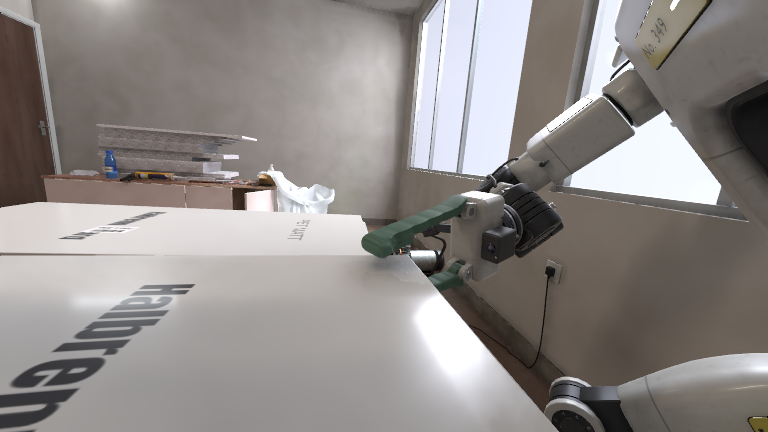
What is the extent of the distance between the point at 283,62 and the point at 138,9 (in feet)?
5.117

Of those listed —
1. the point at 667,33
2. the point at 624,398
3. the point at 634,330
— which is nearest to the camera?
the point at 667,33

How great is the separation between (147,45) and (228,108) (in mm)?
1012

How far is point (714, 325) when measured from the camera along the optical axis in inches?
29.09

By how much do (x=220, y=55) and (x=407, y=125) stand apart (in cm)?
239.4

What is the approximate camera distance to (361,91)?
3691 millimetres

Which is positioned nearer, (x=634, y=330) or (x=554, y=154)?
(x=554, y=154)

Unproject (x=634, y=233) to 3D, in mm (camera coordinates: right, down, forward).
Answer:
(840, 59, 938)

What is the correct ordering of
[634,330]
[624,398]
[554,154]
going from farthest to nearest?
[634,330]
[554,154]
[624,398]

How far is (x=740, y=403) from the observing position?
0.373 metres

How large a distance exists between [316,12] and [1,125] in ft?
10.764

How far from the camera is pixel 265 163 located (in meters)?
3.649

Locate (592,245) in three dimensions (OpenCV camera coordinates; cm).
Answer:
(80.9, 11.4, 108.5)

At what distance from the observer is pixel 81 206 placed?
611 mm

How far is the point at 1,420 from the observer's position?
9.1cm

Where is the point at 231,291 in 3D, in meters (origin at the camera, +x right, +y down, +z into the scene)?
(-0.101, 0.050, 0.185)

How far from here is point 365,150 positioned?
3.856m

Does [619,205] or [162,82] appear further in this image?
[162,82]

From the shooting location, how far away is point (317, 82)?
3.570 m

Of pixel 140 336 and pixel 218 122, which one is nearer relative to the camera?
pixel 140 336

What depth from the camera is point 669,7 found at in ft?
1.005

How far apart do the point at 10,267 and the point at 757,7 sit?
0.582 m

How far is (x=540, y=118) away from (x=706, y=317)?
3.222ft
